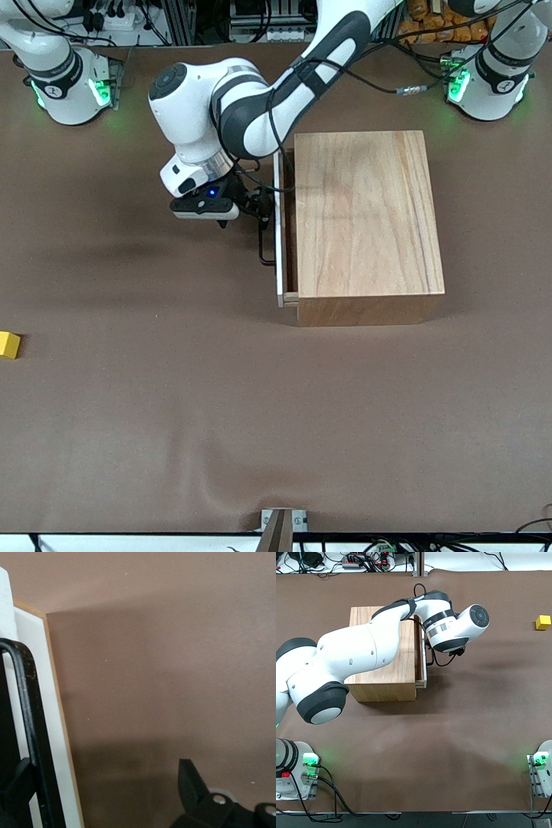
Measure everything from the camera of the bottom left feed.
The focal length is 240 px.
gripper tip distance to the handle bar at (32, 710) (centimetres): 7
